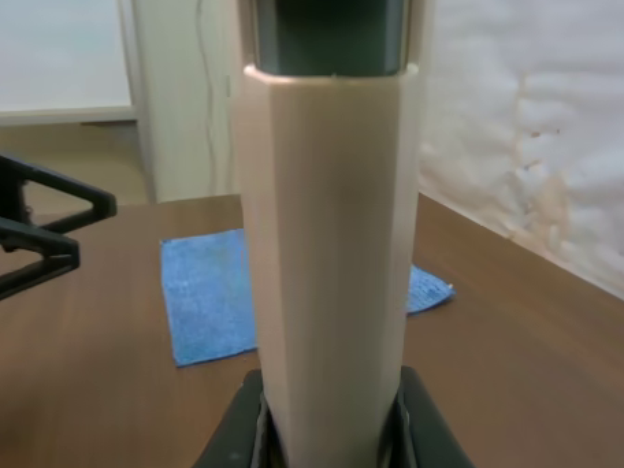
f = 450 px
What depth does the camera see the spot at pixel (523, 323) at?

45.9cm

Please verify whether the lens is less than 97cm from the spot at pixel (444, 312).

Yep

Seen from the camera, which is farther off, the spot at pixel (182, 134) or the spot at pixel (236, 426)?

The spot at pixel (182, 134)

